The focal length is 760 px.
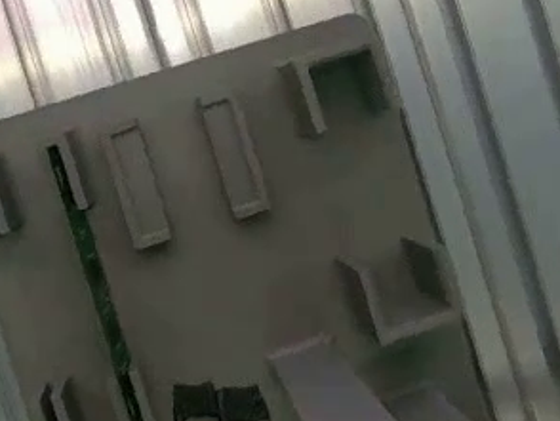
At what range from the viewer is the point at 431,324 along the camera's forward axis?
1.110 feet

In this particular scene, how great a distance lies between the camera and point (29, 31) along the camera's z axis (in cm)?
34.1

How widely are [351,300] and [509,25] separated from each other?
0.152 m

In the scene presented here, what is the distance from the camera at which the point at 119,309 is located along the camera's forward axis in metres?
0.354

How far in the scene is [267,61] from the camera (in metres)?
0.352

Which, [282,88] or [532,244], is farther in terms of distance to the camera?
[532,244]

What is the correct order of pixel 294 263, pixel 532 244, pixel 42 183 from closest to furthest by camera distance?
pixel 42 183 < pixel 294 263 < pixel 532 244

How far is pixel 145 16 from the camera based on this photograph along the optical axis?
349 mm

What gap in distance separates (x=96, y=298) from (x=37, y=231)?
0.151 ft

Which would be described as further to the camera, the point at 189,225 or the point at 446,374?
the point at 446,374

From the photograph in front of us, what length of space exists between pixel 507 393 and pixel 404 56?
17.0 cm

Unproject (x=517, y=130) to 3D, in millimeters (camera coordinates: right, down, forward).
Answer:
(113, -39, 381)

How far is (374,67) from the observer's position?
0.325 meters

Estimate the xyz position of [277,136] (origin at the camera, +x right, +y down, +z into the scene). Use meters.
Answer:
(-0.002, -0.035, 0.356)

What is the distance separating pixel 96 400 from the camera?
0.356m

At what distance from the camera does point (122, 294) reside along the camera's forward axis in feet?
1.158

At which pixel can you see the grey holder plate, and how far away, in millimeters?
[191,309], 359 millimeters

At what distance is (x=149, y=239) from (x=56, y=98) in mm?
80
